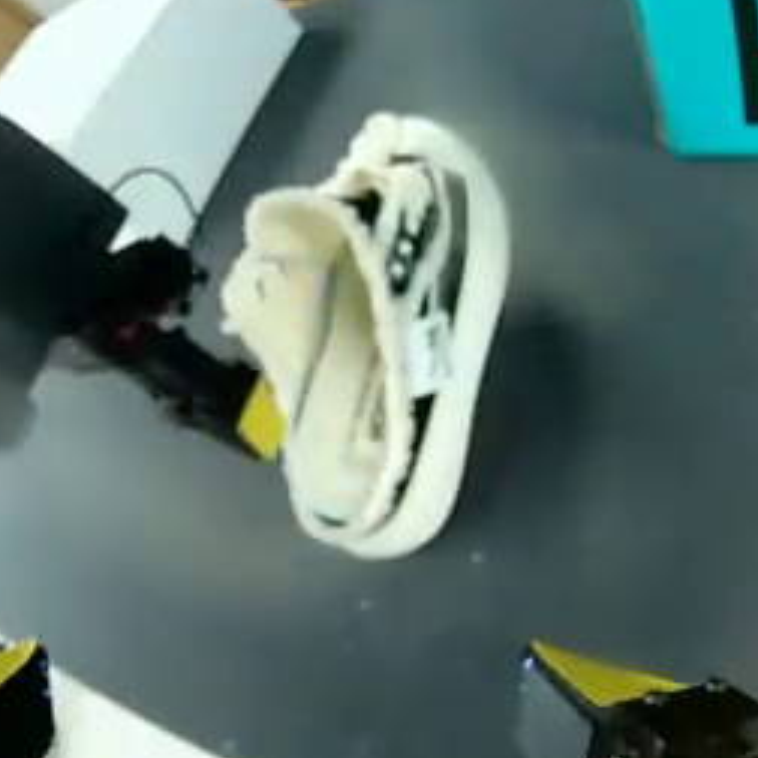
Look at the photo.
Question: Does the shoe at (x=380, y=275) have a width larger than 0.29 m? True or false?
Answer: false

